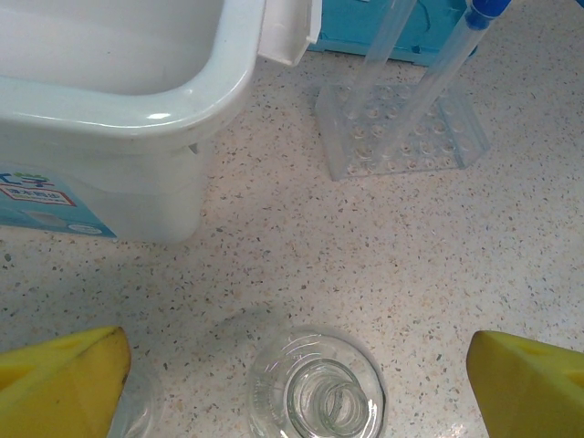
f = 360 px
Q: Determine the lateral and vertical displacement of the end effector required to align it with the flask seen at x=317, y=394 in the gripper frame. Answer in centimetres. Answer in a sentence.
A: Aligning the claw with the flask seen at x=317, y=394 in the end effector's frame takes 0.9 cm to the right and 7.1 cm down.
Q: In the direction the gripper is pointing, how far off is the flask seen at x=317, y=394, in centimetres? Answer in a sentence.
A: In the pointing direction, the distance still to close between the jaws and the flask seen at x=317, y=394 is 3.9 cm.
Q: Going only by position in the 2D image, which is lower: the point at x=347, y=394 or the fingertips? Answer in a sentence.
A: In the 2D image, the point at x=347, y=394 appears lower than the fingertips.
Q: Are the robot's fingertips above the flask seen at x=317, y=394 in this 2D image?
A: Yes.
